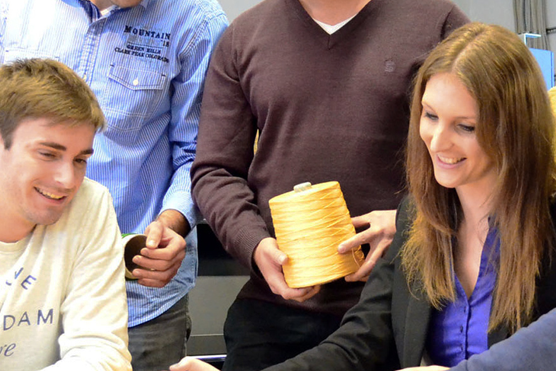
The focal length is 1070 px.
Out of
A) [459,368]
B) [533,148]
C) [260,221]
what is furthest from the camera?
[260,221]

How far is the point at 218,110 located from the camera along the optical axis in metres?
2.43

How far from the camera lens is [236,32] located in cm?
245

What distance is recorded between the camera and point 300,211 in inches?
77.2

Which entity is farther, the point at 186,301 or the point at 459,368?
the point at 186,301

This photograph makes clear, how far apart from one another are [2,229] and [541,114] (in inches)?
40.4

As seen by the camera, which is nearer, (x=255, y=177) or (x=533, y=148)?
(x=533, y=148)

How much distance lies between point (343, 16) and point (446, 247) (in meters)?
0.72

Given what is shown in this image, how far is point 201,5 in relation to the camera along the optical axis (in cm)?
259

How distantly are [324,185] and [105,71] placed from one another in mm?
755

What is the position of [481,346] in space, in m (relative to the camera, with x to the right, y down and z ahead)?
(0.34, 0.26, 1.74)

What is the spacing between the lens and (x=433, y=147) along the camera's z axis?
6.09 feet

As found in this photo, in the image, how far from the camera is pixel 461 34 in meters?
1.92

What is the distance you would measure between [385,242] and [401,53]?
0.45m

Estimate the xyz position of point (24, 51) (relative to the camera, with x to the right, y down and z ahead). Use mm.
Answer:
(-591, -313, 2542)

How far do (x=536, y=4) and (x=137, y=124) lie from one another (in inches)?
267

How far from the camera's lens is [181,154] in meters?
2.56

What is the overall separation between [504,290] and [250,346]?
717mm

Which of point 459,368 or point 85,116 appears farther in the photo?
point 85,116

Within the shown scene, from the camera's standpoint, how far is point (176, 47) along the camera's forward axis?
99.8 inches

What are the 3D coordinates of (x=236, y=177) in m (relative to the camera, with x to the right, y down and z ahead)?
(-0.09, -0.02, 2.39)

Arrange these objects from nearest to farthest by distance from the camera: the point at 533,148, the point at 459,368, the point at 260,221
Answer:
the point at 459,368, the point at 533,148, the point at 260,221

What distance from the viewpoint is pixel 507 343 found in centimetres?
124
